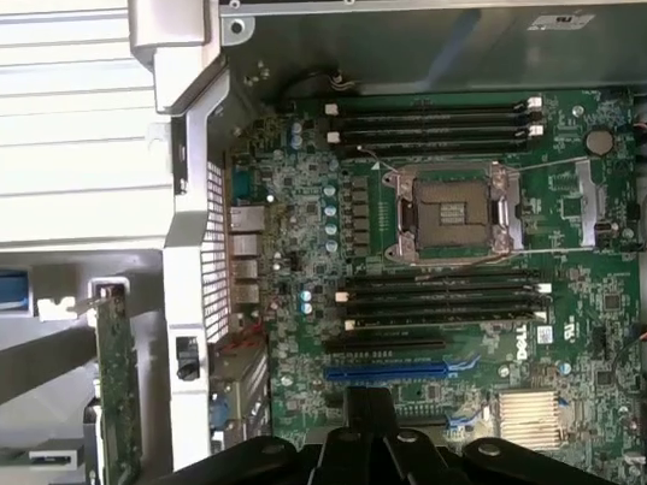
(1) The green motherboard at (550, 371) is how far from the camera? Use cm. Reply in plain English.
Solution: In this image, the depth of the green motherboard at (550, 371) is roughly 35.1 cm.
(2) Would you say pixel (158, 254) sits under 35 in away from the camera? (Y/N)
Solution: Y.
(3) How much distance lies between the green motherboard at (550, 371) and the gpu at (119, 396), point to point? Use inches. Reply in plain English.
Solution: The actual distance between the green motherboard at (550, 371) and the gpu at (119, 396) is close to 12.3 in.
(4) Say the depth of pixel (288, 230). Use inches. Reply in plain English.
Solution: The depth of pixel (288, 230) is 14.1 in.
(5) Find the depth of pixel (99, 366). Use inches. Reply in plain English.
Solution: The distance from the camera to pixel (99, 366) is 11.6 in.
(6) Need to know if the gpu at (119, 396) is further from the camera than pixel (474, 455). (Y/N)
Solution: Y.
